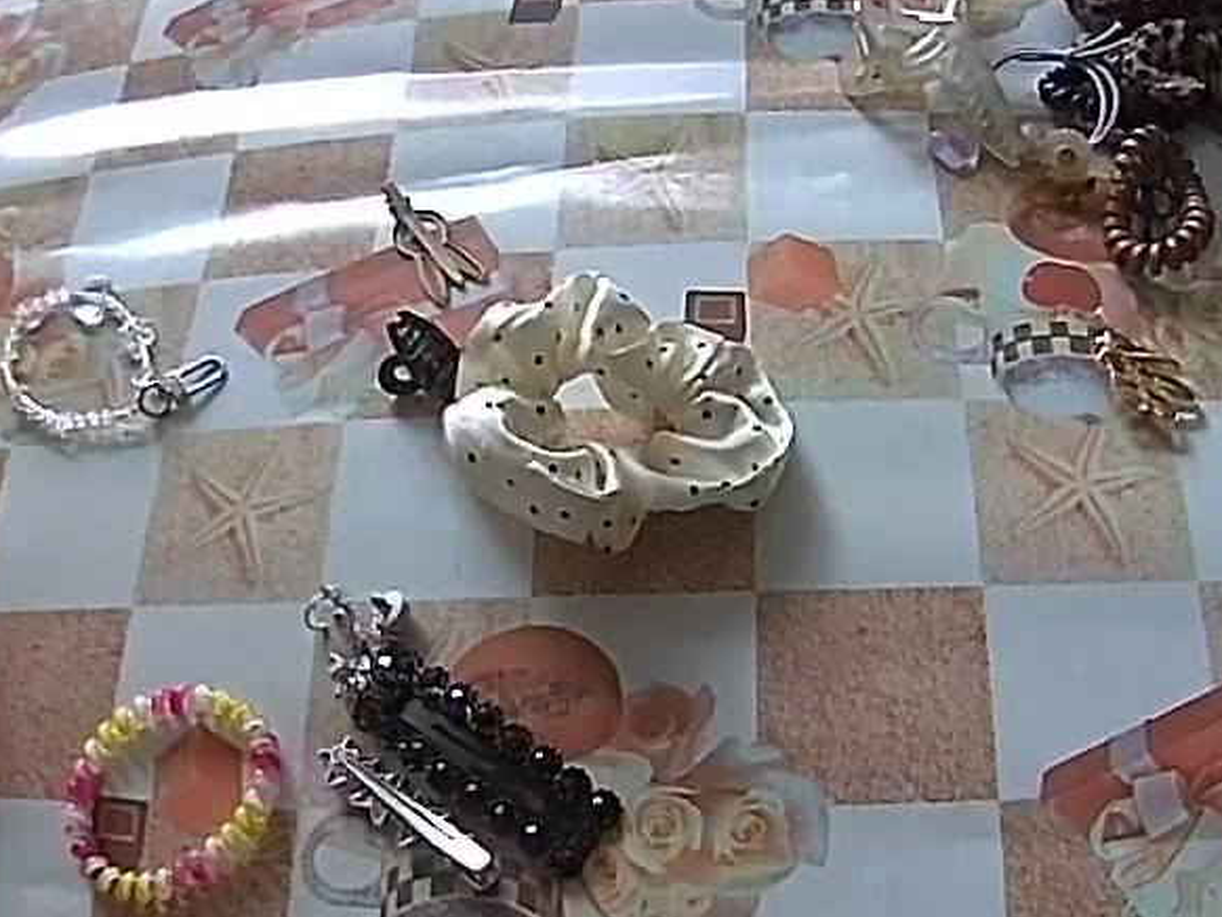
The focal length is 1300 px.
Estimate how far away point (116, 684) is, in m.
0.370
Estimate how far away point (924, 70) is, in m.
0.437
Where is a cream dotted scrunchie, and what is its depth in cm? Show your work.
Position in the image: (720, 434)
Edges: (466, 352), (762, 498)
Size in pixels = √((762 - 466)² + (498 - 352)²) = 330 px
Physical size ≈ 9.5 cm
Depth = focal length × physical size / size in pixels = 1300 × 9.5 / 330 = 37.4 cm
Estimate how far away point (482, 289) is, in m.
0.421
